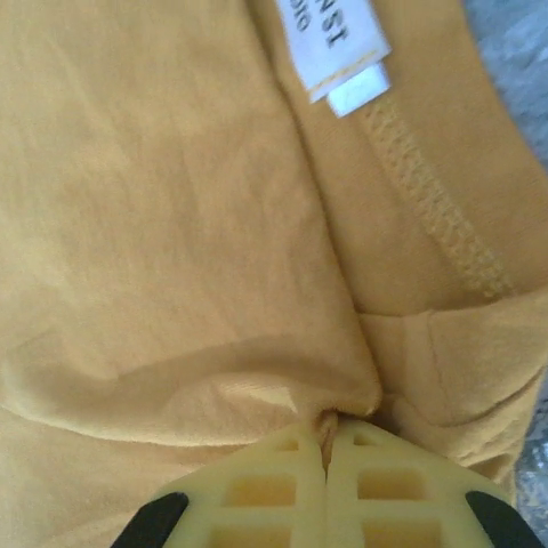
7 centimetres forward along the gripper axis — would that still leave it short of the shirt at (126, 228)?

no

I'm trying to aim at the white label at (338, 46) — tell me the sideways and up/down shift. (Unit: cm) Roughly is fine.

right: 0; up: 7

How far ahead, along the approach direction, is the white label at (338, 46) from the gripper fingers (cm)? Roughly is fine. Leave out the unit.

2

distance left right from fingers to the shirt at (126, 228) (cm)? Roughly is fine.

left: 5

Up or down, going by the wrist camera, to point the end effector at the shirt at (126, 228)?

up

